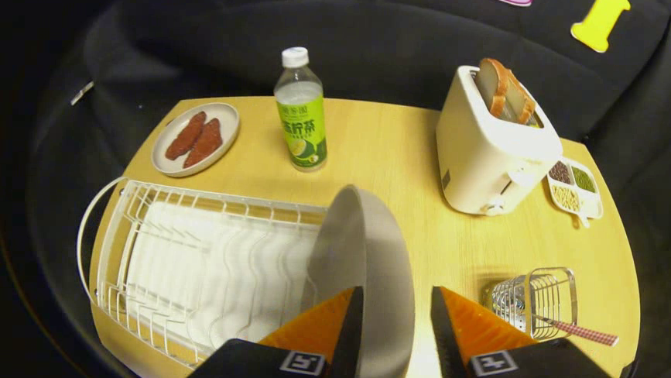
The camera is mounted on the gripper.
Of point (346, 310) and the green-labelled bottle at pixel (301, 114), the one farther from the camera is the green-labelled bottle at pixel (301, 114).
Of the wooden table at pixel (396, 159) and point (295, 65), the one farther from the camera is the wooden table at pixel (396, 159).
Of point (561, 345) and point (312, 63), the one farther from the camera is point (312, 63).
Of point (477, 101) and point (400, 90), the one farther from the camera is point (400, 90).
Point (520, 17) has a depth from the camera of 29 cm.
